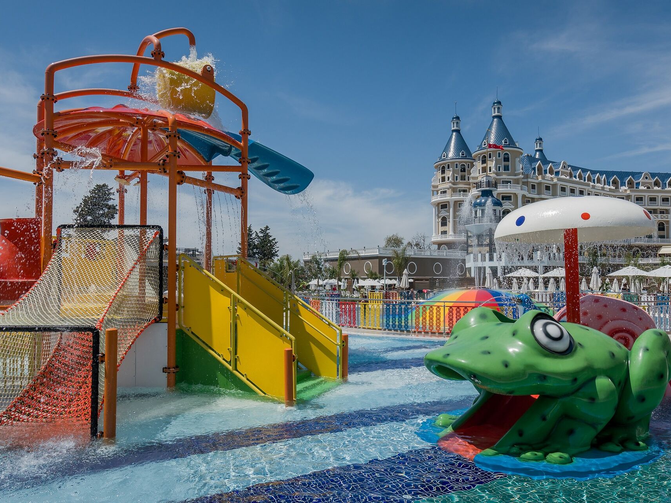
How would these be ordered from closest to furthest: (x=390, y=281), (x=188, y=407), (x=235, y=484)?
(x=235, y=484)
(x=188, y=407)
(x=390, y=281)

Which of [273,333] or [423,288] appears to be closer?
[273,333]

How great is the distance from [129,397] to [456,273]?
5834cm

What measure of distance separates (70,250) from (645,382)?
340 inches

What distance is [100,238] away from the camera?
8.86 meters

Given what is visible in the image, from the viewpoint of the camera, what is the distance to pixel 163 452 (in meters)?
6.14

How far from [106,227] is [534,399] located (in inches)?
288

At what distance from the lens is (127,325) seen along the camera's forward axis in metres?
8.07

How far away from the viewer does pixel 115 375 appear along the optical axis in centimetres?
666

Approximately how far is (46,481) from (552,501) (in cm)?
497

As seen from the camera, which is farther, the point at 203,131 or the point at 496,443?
the point at 203,131

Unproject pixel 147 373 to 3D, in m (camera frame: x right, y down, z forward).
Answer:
(-3.36, 2.19, 9.34)

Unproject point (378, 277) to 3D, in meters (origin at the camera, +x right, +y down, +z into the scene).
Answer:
(4.83, 2.87, 57.00)

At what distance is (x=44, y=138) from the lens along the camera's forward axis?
916 centimetres

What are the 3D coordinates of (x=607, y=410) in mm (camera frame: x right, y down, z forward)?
(2972, 1739, 5511)

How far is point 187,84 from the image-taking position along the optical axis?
10813mm

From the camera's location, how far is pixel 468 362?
528 cm

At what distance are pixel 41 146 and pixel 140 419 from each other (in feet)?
18.2

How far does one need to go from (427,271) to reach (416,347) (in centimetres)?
4763

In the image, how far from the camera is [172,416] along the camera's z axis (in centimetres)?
766

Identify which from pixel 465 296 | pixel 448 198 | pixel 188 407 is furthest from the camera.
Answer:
pixel 448 198

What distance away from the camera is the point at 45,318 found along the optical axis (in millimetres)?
7271

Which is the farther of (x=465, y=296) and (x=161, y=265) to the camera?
(x=465, y=296)
